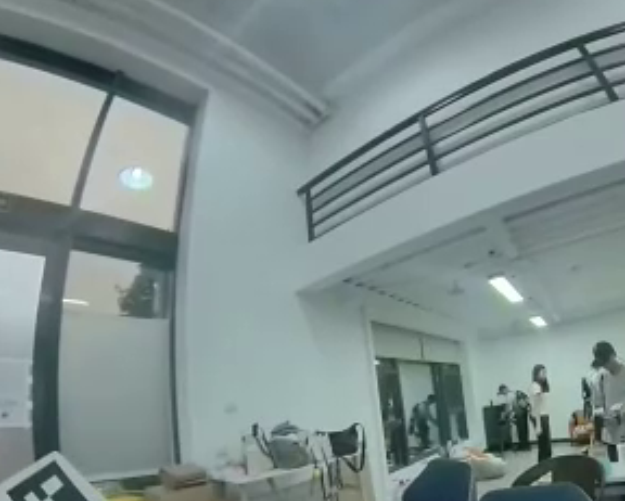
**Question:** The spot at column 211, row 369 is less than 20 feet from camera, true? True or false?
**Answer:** true

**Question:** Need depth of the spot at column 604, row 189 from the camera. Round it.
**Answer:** approx. 8 feet

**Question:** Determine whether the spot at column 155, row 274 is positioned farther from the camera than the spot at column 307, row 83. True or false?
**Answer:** false

